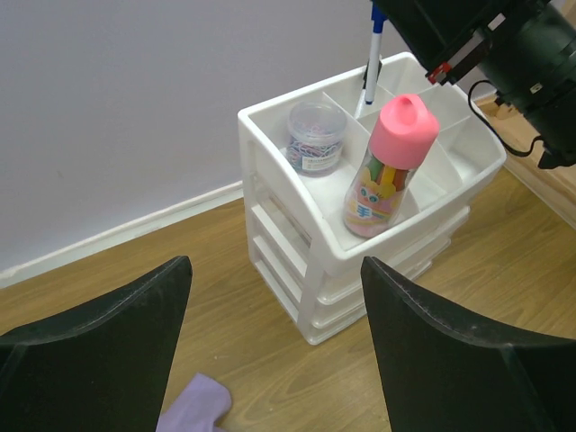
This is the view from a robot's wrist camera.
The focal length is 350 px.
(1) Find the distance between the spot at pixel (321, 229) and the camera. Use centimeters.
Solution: I'd estimate 28.7cm.
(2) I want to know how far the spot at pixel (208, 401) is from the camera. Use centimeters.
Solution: I'd say 39.9cm.
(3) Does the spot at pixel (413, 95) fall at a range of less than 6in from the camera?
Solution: no
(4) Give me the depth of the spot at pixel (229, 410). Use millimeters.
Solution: Its depth is about 418mm.
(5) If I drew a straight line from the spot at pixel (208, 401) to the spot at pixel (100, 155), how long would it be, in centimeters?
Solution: That's roughly 34.2cm.
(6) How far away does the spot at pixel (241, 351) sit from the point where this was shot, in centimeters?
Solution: The depth is 46.0cm.
